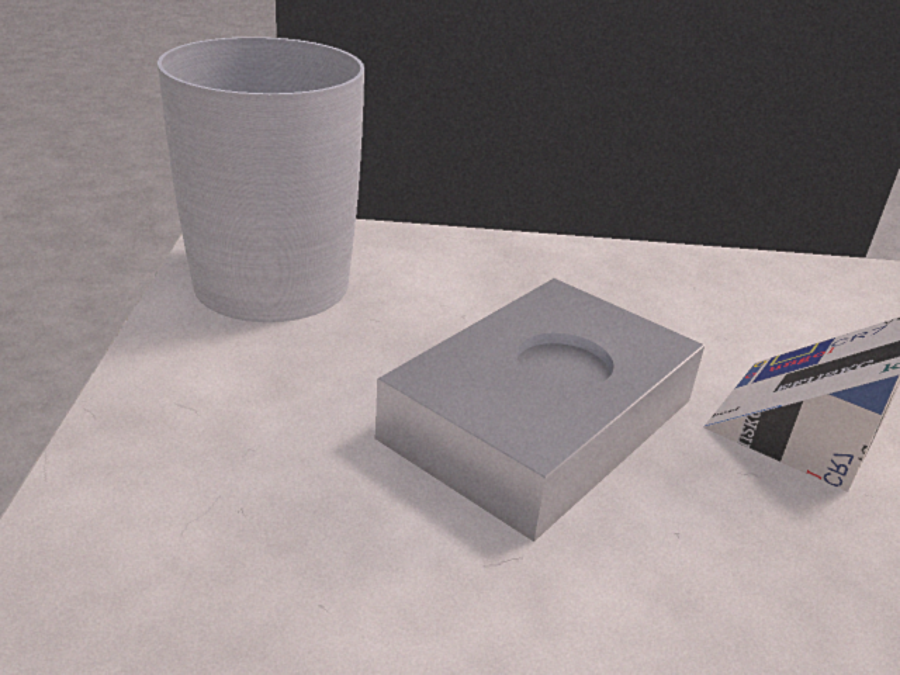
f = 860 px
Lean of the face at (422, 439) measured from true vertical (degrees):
0
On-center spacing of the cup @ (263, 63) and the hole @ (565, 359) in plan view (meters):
0.174
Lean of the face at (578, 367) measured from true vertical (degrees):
90
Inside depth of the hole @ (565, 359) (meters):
0.006
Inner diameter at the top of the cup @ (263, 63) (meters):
0.089
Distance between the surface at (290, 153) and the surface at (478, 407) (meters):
0.141
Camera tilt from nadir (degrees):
57
